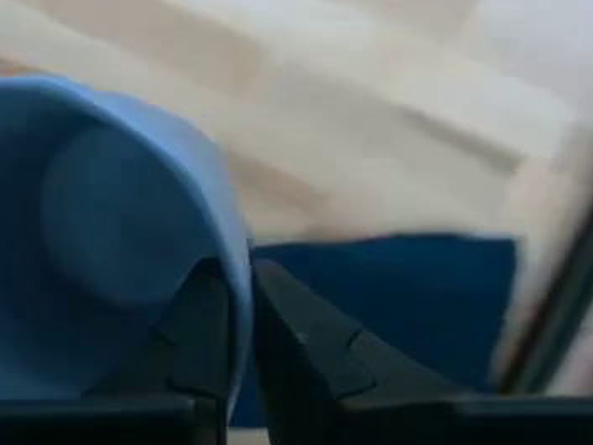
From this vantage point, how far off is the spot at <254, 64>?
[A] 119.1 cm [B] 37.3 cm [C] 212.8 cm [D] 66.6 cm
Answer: [B] 37.3 cm
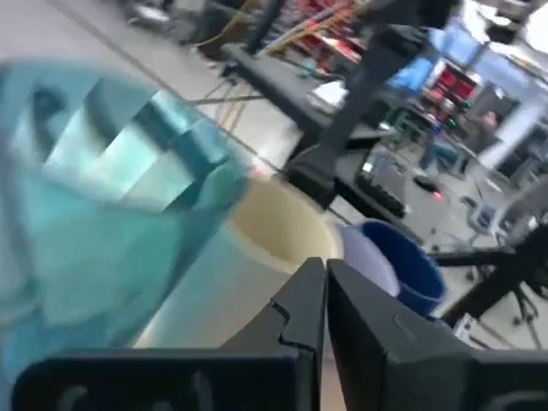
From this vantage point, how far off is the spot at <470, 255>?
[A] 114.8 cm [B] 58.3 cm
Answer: [B] 58.3 cm
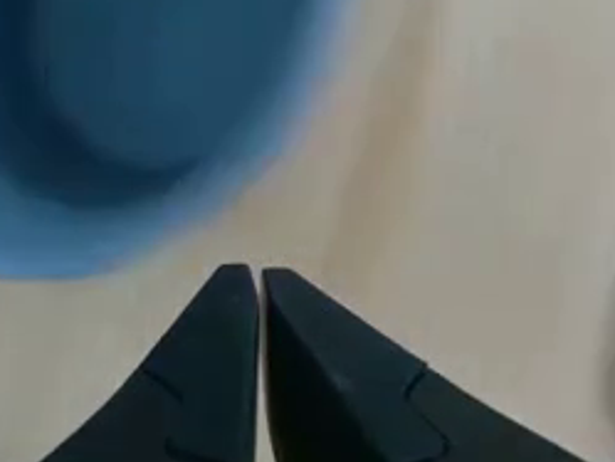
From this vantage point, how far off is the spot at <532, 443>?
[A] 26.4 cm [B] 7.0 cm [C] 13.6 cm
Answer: [B] 7.0 cm
